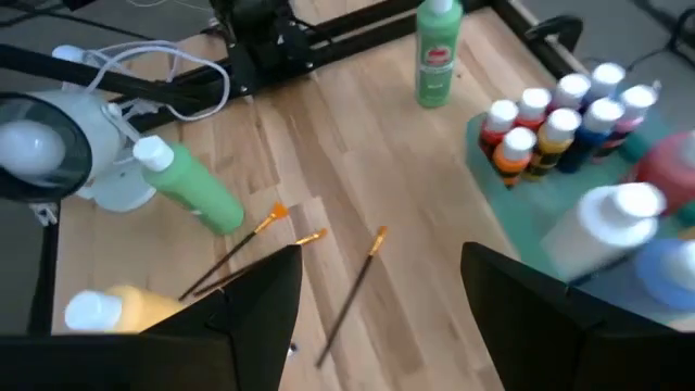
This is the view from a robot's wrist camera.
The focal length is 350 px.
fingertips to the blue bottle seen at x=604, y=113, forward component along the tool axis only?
24.9 centimeters

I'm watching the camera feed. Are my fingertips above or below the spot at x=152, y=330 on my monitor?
above

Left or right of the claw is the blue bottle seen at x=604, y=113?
right

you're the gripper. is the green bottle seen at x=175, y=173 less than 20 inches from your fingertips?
yes

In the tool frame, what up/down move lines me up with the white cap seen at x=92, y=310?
down 11.2 centimeters

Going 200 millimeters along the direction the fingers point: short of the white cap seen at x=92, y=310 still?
no

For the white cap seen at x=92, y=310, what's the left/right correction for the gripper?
left 20.2 centimeters

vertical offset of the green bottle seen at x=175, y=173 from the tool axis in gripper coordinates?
down 4.1 centimeters

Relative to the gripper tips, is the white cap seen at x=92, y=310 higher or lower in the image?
lower

